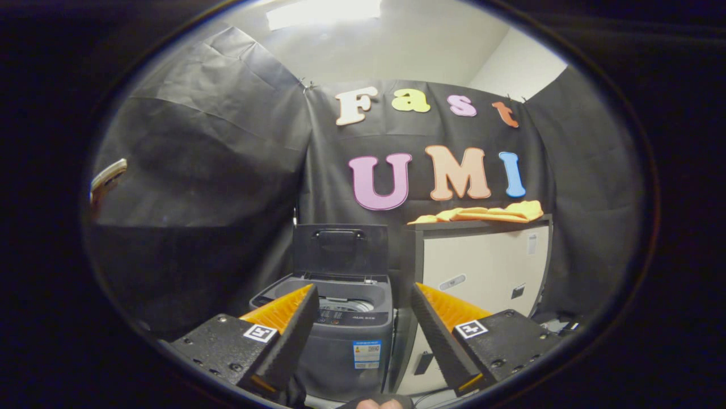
- I need to know: is the surface at (323, 346) nearer the camera than the surface at (427, 186) is? (Y/N)
- Y
- If I drew a straight line from the cabinet @ (482, 256) to the surface at (427, 186), how long would it be?
- 586 mm
- What's farther from the viewpoint: the surface at (249, 211) or the surface at (325, 349)?
- The surface at (249, 211)
- How far is the surface at (303, 217) away from the surface at (296, 172)?
- 246 mm
- Could you estimate how far the cabinet @ (482, 256) is from the camera?
- 304 mm
- Camera distance of the surface at (296, 172)?
- 801 mm
